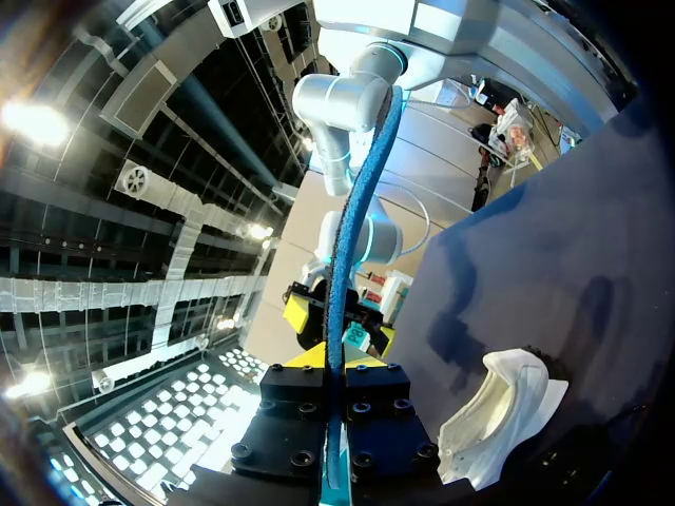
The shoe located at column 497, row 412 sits 0.163 metres from the camera.
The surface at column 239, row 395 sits 5.487 metres from the camera.
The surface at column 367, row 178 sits 0.086 metres from the camera.
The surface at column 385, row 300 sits 1.705 metres from the camera.
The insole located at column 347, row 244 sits 0.088 metres from the camera.
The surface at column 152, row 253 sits 3.976 metres from the camera.
